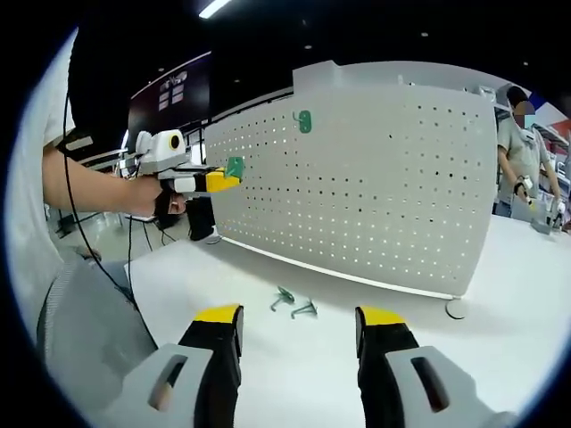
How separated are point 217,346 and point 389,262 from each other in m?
0.329

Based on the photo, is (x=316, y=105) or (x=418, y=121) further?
(x=316, y=105)

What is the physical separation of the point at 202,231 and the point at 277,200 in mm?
384

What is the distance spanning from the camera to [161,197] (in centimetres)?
26.2

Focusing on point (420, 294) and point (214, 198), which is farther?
point (214, 198)

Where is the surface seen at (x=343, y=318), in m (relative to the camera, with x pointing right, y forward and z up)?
(0.078, 0.274, -0.165)

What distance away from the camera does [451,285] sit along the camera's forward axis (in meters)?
0.250

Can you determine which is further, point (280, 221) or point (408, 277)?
point (280, 221)

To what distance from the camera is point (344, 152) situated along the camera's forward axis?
0.303 meters

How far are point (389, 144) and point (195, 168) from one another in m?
0.314

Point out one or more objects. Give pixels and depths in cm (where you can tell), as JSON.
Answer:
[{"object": "person", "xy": [520, 152]}, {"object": "round disc", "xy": [457, 308]}, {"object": "white table", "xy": [294, 365], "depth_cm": 19.7}, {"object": "white pegboard", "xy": [375, 196], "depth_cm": 30.1}]

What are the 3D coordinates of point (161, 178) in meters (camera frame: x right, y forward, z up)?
(-0.200, 0.224, 0.060)

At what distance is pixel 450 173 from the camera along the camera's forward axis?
213 mm

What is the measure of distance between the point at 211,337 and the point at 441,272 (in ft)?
1.182

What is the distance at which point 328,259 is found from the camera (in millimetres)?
390

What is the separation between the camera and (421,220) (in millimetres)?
263

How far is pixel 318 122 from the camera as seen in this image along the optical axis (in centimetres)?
31.0

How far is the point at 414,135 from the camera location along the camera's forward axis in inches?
9.02
